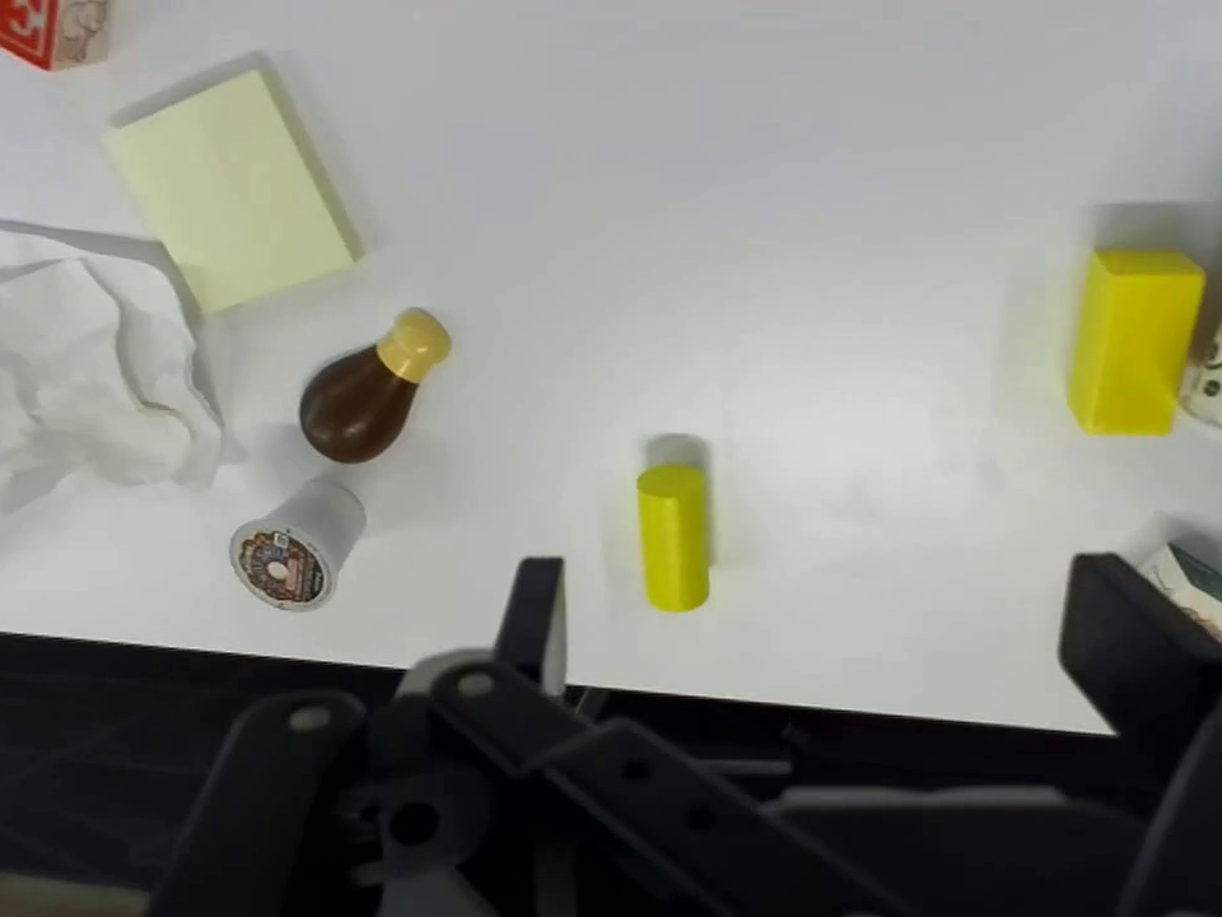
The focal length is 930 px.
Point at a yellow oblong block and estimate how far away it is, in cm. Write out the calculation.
Position in the image: (1130, 352)
Edges: (1117, 434), (1150, 251)
Size in the image = √((1150 - 1117)² + (434 - 251)²) = 186 px
Real size ≈ 6.4 cm
Distance = focal length × real size / size in the image = 930 × 6.4 / 186 = 32.0 cm
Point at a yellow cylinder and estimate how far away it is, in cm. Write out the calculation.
Position in the image: (672, 540)
Edges: (641, 539), (706, 536)
Size in the image = √((706 - 641)² + (539 - 536)²) = 65 px
Real size ≈ 2.8 cm
Distance = focal length × real size / size in the image = 930 × 2.8 / 65 = 40.1 cm
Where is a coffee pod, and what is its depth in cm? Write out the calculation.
Position in the image: (315, 540)
Edges: (278, 507), (332, 590)
Size in the image = √((332 - 278)² + (590 - 507)²) = 99 px
Real size ≈ 4.3 cm
Distance = focal length × real size / size in the image = 930 × 4.3 / 99 = 40.4 cm
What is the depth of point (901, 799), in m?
0.10
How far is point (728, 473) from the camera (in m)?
0.41
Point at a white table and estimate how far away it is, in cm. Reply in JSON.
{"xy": [868, 229], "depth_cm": 34.3}
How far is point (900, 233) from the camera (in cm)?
34.2
